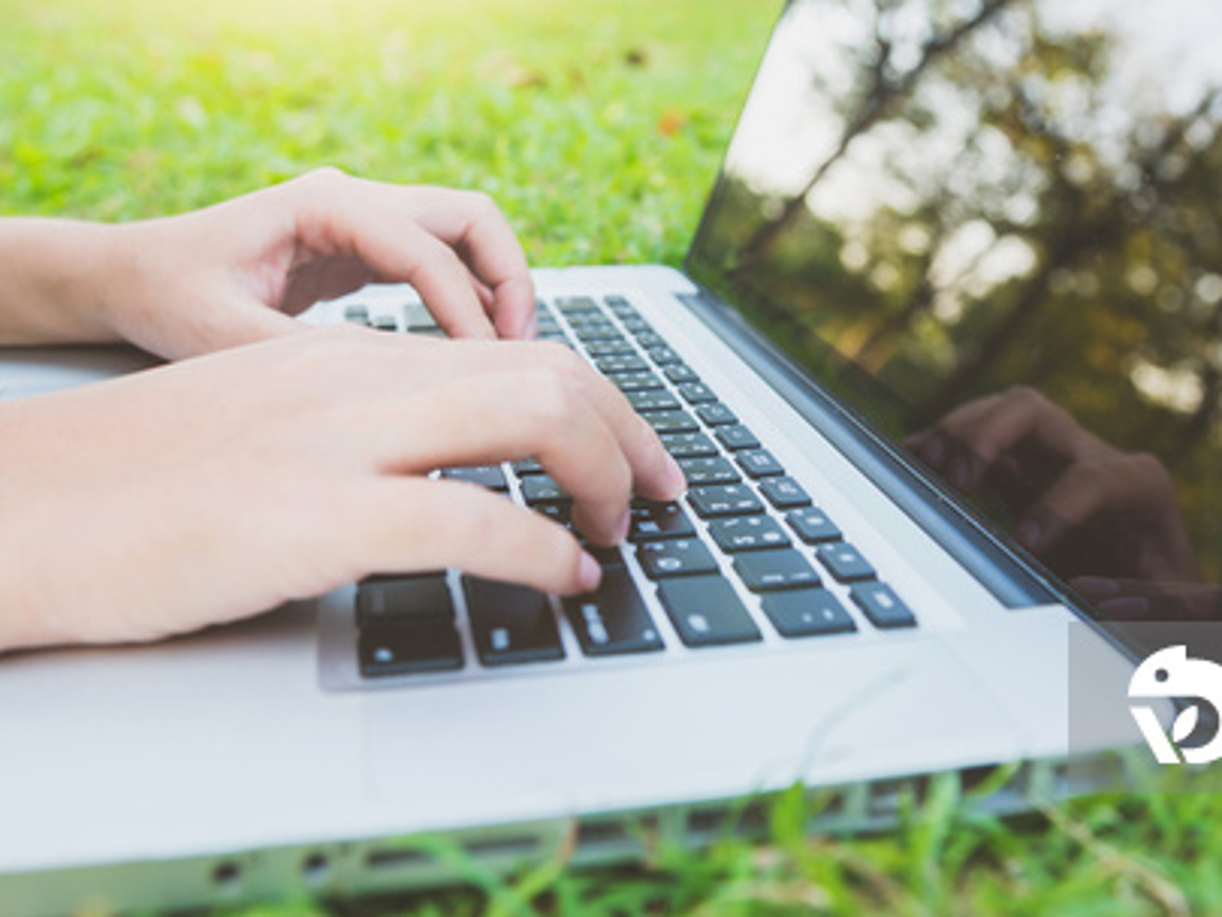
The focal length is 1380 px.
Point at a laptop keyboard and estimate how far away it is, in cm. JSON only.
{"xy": [665, 556], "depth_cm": 29.5}
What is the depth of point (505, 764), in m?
0.239
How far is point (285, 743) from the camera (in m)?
0.240
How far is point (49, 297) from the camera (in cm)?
40.0
